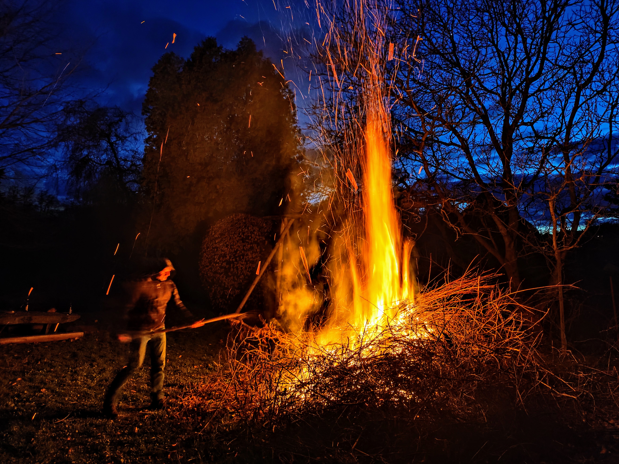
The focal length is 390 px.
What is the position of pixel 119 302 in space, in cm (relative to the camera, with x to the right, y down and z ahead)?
(-201, 75, 410)

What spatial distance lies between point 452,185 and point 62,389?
626cm

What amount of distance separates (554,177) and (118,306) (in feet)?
22.3

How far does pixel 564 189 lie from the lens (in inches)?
204

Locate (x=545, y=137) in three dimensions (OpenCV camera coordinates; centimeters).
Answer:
(336, -135, 551)

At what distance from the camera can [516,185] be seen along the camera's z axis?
605 cm

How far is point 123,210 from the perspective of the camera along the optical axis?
1203 centimetres

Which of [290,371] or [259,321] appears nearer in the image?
[290,371]

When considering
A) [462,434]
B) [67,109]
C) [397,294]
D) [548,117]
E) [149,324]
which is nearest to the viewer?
[462,434]

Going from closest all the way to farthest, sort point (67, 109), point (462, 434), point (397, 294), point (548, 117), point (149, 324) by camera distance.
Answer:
point (462, 434) → point (149, 324) → point (397, 294) → point (548, 117) → point (67, 109)

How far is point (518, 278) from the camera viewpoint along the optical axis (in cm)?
621

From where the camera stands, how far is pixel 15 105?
282 inches

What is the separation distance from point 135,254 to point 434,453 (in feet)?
28.7

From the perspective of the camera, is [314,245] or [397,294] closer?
[397,294]

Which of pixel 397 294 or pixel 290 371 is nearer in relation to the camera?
pixel 290 371

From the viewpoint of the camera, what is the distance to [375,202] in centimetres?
580

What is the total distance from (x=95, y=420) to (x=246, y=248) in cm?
420

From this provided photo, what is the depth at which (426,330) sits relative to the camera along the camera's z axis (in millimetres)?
3539

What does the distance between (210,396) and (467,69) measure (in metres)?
5.99

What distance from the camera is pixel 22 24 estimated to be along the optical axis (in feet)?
24.1

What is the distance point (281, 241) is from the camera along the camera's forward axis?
251 inches

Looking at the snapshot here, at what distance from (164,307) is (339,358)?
6.60 ft

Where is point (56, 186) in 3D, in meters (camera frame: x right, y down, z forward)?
(-7.51, -1.36, 11.50)
